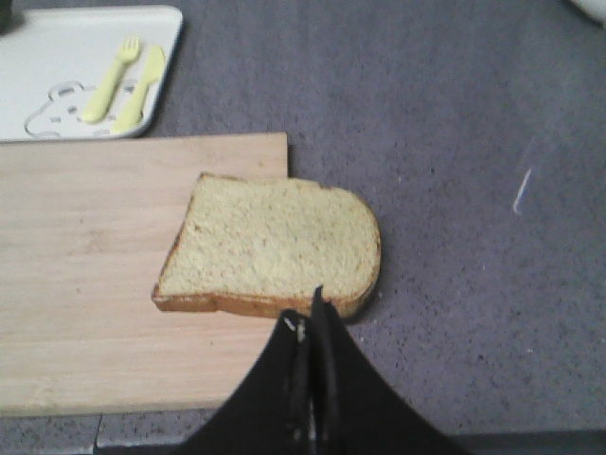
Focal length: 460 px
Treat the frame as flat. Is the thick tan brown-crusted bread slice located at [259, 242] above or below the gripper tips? above
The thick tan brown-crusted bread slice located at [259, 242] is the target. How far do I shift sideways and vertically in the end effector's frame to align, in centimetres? 3.2 cm to the left / 5.8 cm down
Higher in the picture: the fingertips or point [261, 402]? the fingertips
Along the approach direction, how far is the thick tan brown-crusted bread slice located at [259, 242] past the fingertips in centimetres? around 19.5 cm
